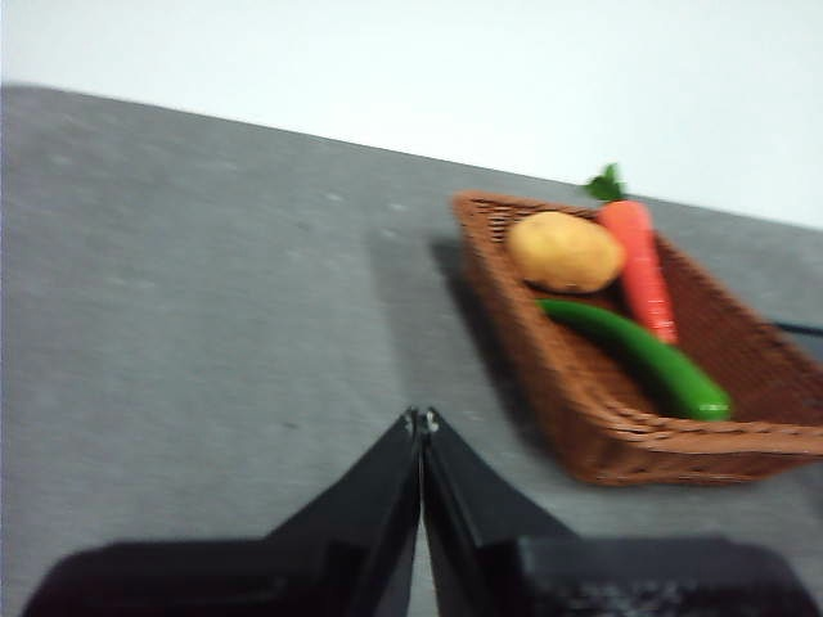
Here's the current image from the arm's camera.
Which appears later when sweeping across the photo from right to left, the potato or the pepper @ (689, 392)? Answer: the potato
Suppose two grippers wait at opposite side edges of the image. Which one, right or left, has the longer reach to the potato? Answer: left
Which side of the carrot do I nudge, left or right, so it ends up closer to the middle of the image? Answer: right
